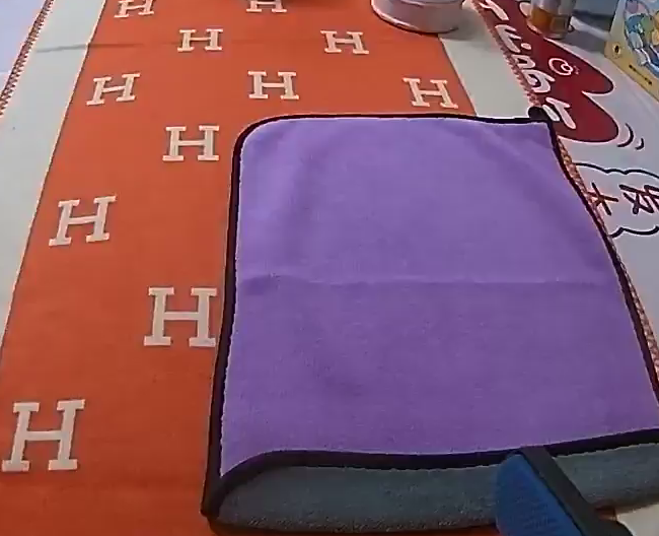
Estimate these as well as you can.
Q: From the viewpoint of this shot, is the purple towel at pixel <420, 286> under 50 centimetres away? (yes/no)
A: Yes
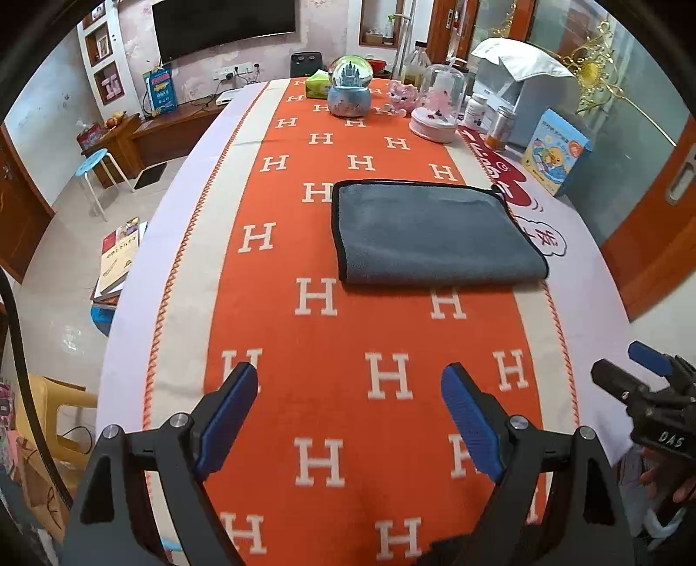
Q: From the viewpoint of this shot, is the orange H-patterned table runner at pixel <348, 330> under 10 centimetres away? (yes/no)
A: No
